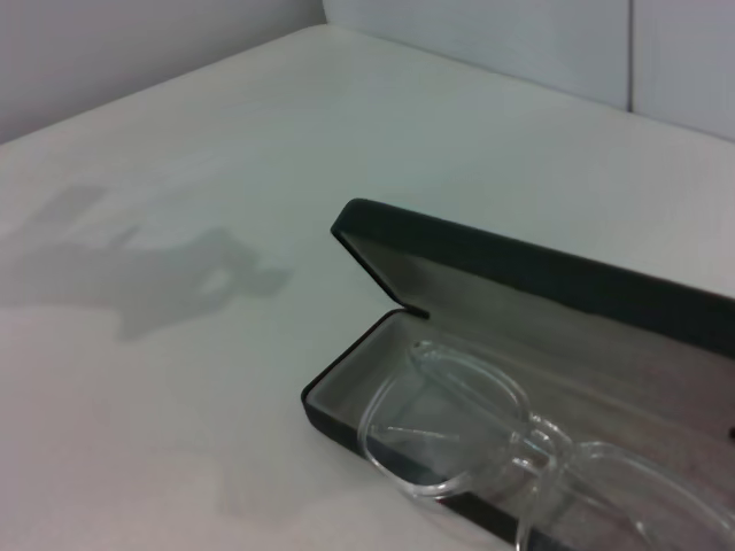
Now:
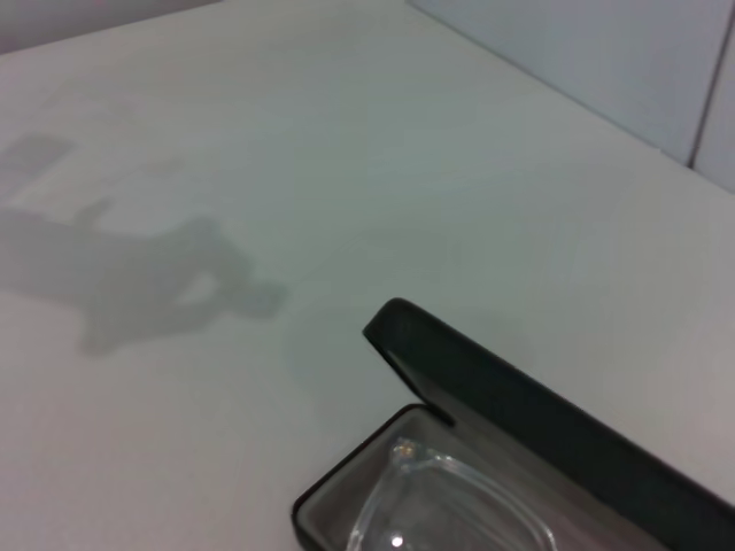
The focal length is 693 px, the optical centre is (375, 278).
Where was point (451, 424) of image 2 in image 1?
[427, 316]
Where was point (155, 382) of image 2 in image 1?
[186, 341]
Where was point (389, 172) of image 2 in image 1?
[370, 164]
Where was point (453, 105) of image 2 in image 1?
[421, 106]
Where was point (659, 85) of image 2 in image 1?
[588, 47]
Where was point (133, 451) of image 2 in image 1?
[173, 389]
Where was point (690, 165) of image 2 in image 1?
[630, 109]
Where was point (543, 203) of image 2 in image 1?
[504, 162]
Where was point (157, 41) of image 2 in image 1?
[165, 108]
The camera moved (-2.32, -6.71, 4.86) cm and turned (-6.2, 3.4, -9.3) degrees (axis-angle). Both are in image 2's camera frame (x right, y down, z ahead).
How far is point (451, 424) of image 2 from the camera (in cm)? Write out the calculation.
In image 1: (427, 316)
Lens distortion: small
Corrected for the turn = (427, 316) rotated by (6.2, -3.4, 9.3) degrees = (385, 246)
Shift in y = 246 - 424 = -178 px
Pixels from centre = 246 - 278 = -32 px
Depth = (focal length · move down - pixels from centre · move ahead) / shift = (693 · (-6.71) - (-32) · 4.86) / (-178) = (-4650.03 - (-155.52)) / (-178) = -4494.51 / (-178) = 25.3 cm
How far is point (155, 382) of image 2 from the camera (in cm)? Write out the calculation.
In image 1: (186, 341)
Lens distortion: small
Corrected for the turn = (186, 341) rotated by (6.2, -3.4, 9.3) degrees = (140, 231)
Shift in y = 231 - 382 = -151 px
Pixels from centre = 231 - 278 = -47 px
Depth = (focal length · move down - pixels from centre · move ahead) / shift = (693 · (-6.71) - (-47) · 4.86) / (-151) = (-4650.03 - (-228.42)) / (-151) = -4421.61 / (-151) = 29.3 cm
